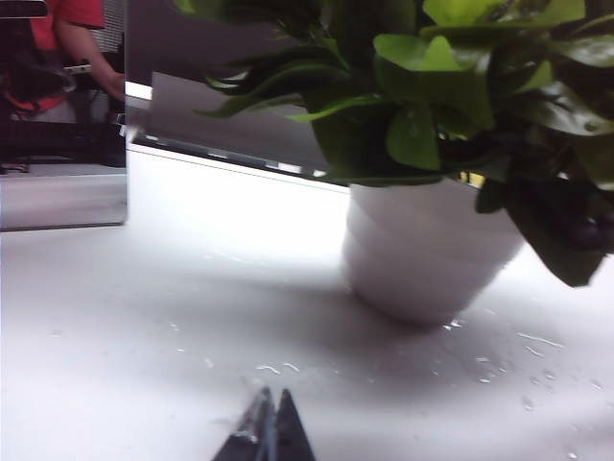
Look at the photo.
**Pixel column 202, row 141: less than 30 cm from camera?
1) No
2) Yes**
1) No

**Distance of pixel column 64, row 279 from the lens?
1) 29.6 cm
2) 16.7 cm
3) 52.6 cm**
1) 29.6 cm

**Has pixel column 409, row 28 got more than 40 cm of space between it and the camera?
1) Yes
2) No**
2) No

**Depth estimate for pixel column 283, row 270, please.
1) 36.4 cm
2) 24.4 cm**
1) 36.4 cm

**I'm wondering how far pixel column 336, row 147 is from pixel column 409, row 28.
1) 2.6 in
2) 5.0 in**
1) 2.6 in

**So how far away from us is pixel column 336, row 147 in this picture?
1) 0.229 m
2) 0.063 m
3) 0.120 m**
1) 0.229 m

